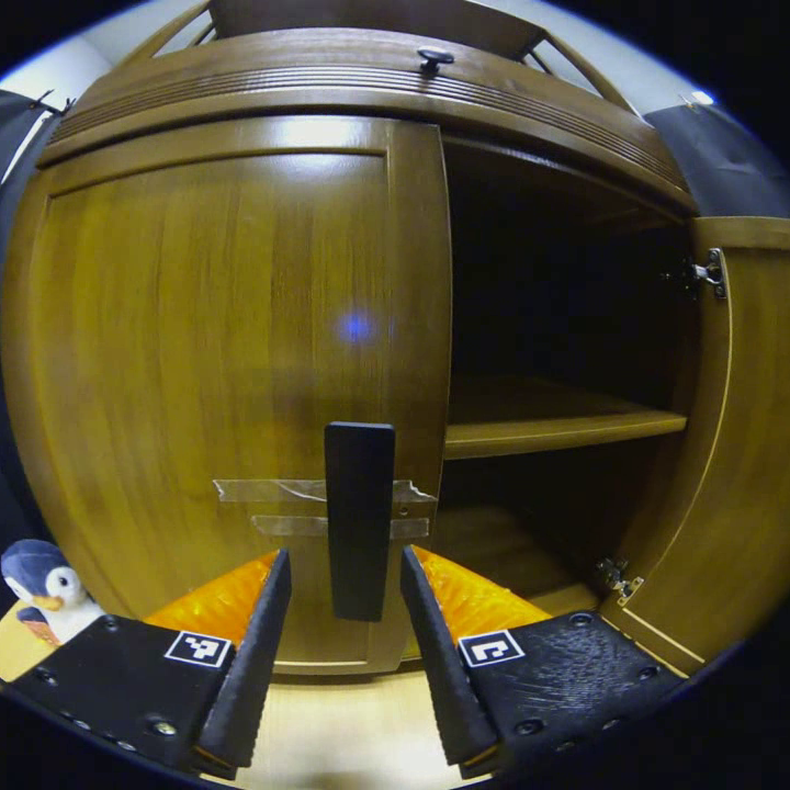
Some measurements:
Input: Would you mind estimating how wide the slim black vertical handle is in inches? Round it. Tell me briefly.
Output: That'd be about 1 in.
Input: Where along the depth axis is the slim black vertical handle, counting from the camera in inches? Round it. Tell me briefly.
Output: Roughly 6 in from the viewpoint.
